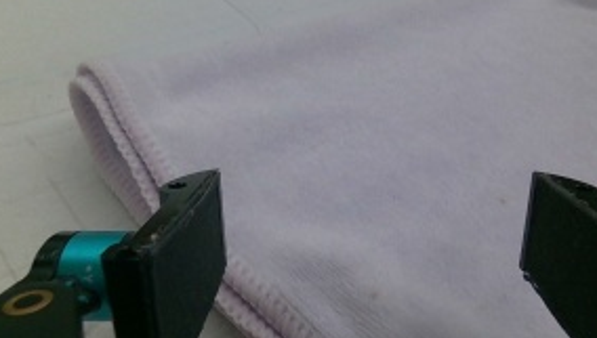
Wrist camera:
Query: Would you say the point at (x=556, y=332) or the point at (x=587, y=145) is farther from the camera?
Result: point at (x=587, y=145)
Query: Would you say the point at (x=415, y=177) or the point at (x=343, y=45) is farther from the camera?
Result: point at (x=343, y=45)
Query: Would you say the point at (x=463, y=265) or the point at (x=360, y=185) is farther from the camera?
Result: point at (x=360, y=185)
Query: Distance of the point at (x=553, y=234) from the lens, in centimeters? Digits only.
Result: 9
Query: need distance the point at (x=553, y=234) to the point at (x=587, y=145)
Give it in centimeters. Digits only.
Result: 14
